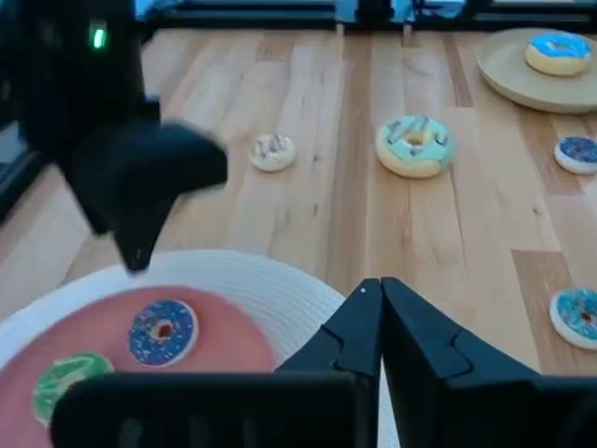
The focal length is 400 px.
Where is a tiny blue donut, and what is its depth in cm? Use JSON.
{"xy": [162, 335], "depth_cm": 28.4}
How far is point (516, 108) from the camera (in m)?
0.51
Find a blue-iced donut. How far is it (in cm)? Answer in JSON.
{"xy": [585, 316], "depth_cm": 30.1}
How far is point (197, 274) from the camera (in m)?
0.34
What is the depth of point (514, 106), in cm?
51.0
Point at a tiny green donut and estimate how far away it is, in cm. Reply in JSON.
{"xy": [87, 365], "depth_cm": 27.2}
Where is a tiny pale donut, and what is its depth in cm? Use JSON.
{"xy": [413, 138], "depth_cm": 42.7}
